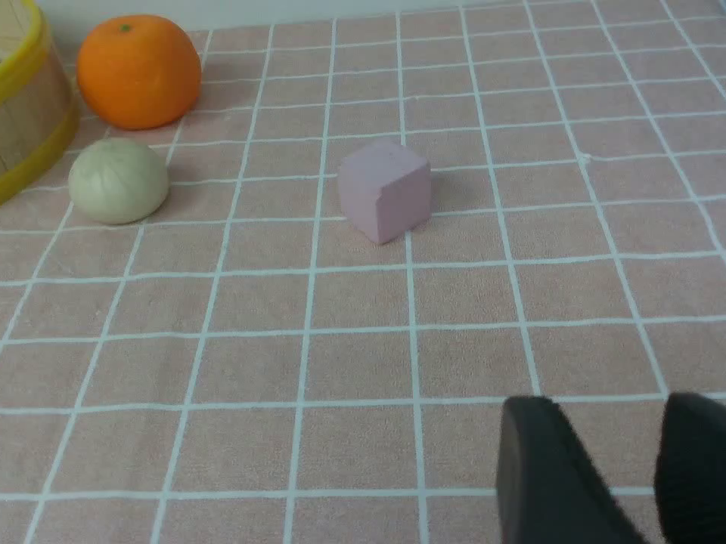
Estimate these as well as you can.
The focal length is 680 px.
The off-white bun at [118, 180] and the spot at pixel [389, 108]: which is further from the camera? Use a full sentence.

Of the off-white bun at [118, 180] and the spot at pixel [389, 108], the one with the larger depth is the spot at pixel [389, 108].

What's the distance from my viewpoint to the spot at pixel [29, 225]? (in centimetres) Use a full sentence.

The spot at pixel [29, 225] appears at a camera distance of 38.7 cm.

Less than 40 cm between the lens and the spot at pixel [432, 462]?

yes

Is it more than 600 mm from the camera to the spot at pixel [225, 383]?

no

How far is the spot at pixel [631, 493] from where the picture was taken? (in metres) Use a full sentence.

From the lens, the spot at pixel [631, 493] is about 0.247 m away.

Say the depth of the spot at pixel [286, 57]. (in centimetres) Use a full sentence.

The spot at pixel [286, 57] appears at a camera distance of 51.1 cm.

